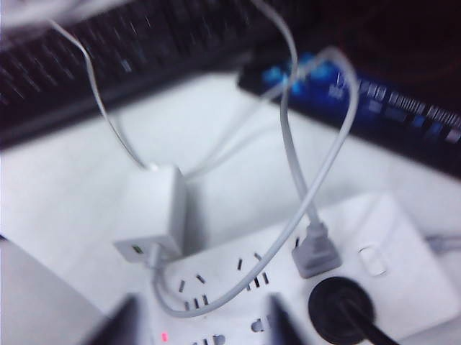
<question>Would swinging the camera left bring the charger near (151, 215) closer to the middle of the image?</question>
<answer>Yes</answer>
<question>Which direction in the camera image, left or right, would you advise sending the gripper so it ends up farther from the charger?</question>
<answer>Right</answer>
